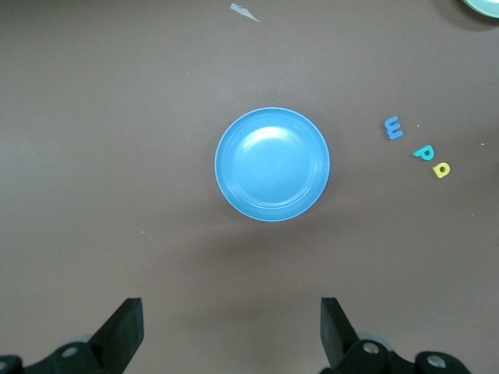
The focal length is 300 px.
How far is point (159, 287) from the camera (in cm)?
59.1
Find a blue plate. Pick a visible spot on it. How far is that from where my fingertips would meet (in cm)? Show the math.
Where the fingertips would meet: at (233, 304), depth ≈ 16.4 cm
Blue plate: at (273, 155), depth ≈ 53.5 cm
Forward = object depth − fingertip depth = 53.5 − 16.4 = 37.1 cm
Right of the fingertips ≈ 4.8 cm
Down from the fingertips ≈ -12.4 cm
Total distance = √(forward² + right² + down²) = √(37.1² + 4.8² + (-12.4)²) = 39.4 cm
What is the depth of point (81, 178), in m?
0.554
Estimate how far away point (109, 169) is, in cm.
55.0
